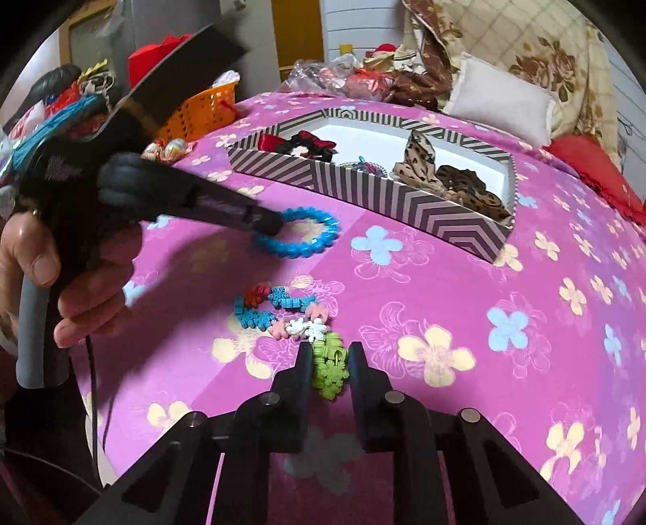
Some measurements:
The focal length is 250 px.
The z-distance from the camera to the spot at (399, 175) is 22 cm.
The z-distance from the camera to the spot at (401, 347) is 13 cm.
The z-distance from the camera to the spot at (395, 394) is 8 cm.
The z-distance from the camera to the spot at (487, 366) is 12 cm.
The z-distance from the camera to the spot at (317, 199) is 23 cm.
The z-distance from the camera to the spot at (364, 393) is 8 cm.
